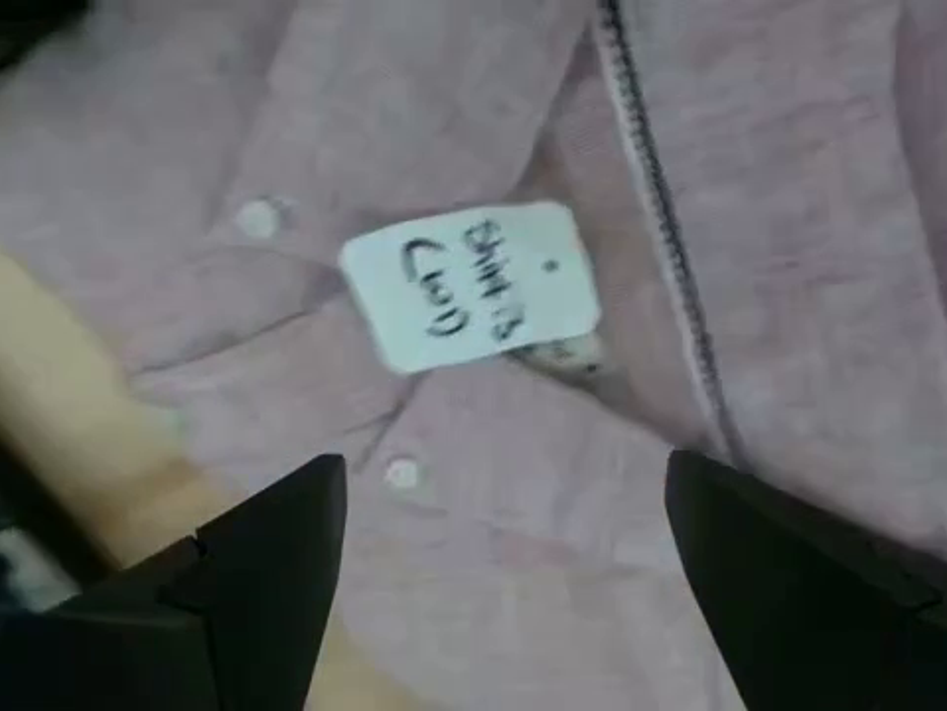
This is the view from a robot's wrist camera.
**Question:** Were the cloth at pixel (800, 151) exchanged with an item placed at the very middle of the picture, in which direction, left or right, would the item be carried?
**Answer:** Right

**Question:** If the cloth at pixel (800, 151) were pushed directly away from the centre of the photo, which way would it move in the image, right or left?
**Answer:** Right

